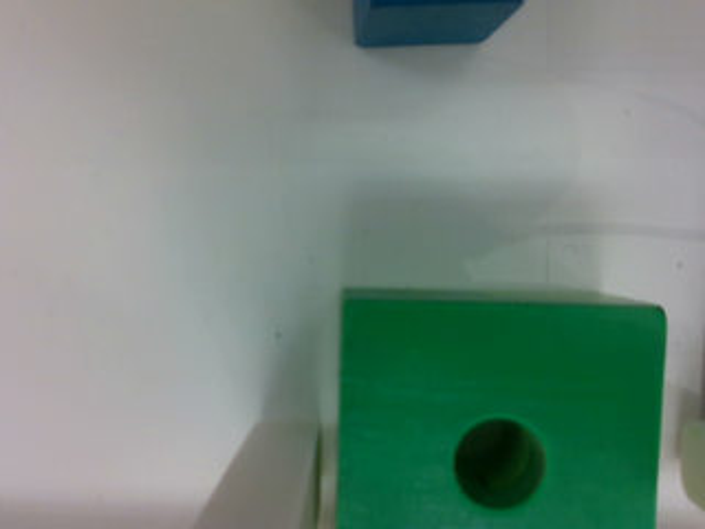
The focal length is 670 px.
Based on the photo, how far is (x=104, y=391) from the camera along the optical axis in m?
0.15

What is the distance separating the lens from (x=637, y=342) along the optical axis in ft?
0.41

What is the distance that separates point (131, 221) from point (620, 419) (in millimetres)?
108

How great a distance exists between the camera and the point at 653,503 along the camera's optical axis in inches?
4.95

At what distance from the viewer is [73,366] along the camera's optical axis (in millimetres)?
151

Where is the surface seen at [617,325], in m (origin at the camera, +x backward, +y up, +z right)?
(-0.124, -0.011, 0.048)

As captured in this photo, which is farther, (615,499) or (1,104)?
(1,104)

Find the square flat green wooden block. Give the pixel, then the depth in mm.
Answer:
(501,373), 124 mm

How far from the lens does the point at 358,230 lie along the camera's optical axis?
151 mm

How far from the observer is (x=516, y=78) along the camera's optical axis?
0.495 feet

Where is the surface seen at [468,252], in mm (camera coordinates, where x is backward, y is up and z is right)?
(-152, 2, 26)

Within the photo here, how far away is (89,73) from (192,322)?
0.193 ft

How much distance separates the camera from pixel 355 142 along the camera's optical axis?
0.494 ft

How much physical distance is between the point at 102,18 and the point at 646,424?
138 mm

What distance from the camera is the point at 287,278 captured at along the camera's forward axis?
0.15 m

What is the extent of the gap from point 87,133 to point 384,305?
0.08 m
